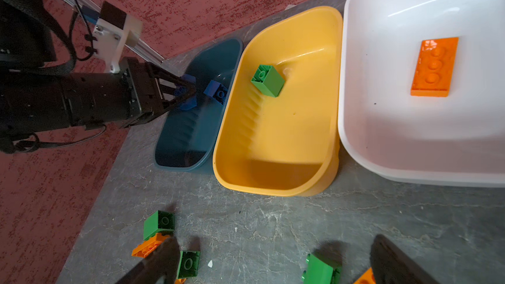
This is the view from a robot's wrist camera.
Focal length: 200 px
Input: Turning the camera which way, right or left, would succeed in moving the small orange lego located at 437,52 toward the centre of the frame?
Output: Right.
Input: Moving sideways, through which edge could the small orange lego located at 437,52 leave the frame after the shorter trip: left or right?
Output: Right.
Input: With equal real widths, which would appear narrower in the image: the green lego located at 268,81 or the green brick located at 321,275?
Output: The green lego.
